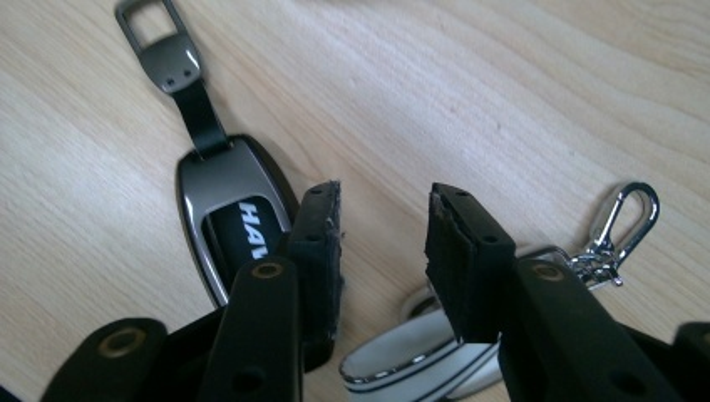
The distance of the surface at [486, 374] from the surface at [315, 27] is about 142 mm.
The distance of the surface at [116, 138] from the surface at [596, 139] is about 192 mm.
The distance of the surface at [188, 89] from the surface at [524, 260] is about 121 mm.
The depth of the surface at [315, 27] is 143 mm.
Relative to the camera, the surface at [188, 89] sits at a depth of 129 mm.
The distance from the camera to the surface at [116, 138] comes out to 138 mm.
